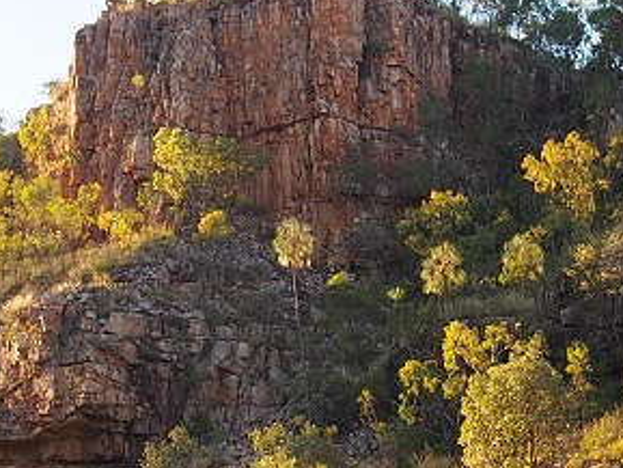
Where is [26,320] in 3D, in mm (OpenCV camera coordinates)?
(-14657, 4469, 68716)

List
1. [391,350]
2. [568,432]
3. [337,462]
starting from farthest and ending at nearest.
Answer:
[391,350] > [337,462] > [568,432]

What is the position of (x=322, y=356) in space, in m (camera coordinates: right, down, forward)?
(0.57, 6.43, 69.08)

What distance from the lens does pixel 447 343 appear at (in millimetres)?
55977

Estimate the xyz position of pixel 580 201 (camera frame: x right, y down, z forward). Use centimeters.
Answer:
(1425, -170, 7002)

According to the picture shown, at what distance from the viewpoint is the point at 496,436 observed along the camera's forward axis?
42.5 meters

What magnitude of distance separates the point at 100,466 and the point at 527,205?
29772 millimetres

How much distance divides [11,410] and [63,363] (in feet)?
11.6

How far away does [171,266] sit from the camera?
74685 mm

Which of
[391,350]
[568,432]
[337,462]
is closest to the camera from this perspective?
[568,432]

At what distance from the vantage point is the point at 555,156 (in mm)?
70875

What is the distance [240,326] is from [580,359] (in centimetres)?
2476

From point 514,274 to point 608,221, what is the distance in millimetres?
7904

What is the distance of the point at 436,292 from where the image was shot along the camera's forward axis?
67.8 m

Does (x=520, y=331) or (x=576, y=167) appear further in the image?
(x=576, y=167)

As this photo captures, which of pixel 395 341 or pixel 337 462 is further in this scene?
pixel 395 341

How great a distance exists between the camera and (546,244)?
2717 inches

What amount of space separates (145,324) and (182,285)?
5.40 metres

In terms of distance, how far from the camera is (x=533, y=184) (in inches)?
3140

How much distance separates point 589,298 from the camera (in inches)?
2258

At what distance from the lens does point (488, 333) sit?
54.1 metres

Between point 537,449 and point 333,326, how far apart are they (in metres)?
29.7
